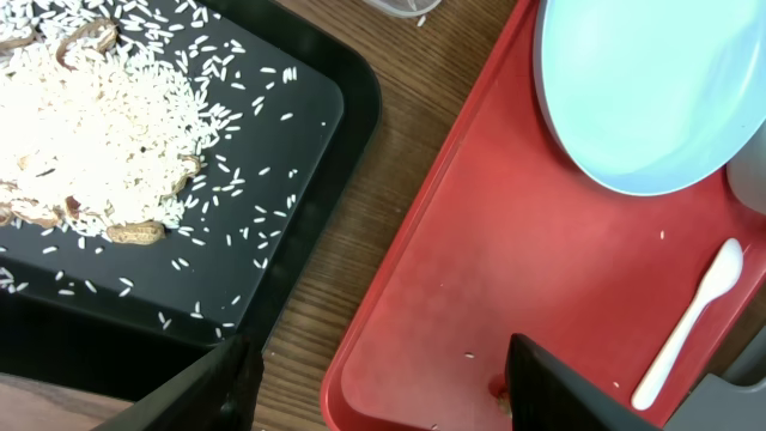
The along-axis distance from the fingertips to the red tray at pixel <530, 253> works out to 15.2 centimetres.
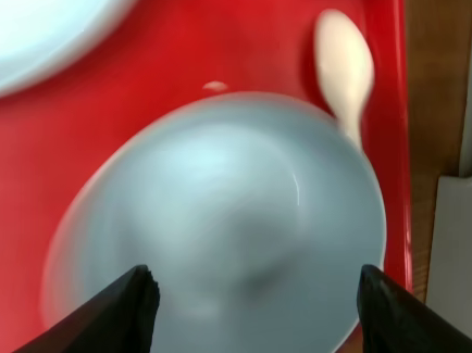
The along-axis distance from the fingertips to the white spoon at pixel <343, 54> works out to 11.4 centimetres.
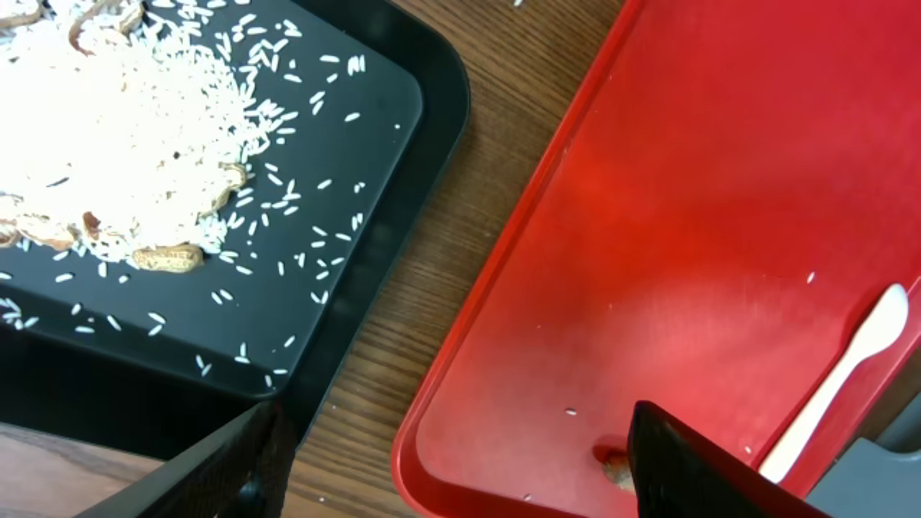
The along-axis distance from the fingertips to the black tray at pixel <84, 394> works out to 6.8 centimetres.
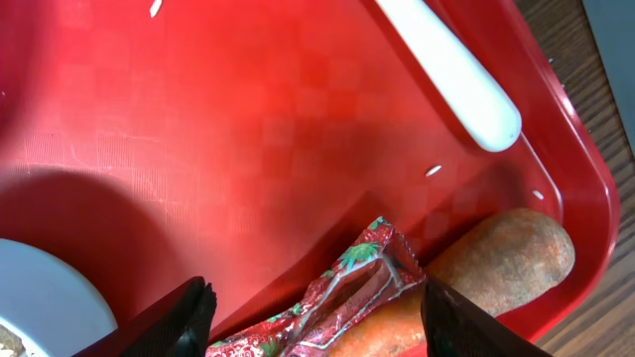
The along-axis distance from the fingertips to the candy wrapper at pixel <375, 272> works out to 3.2 centimetres.
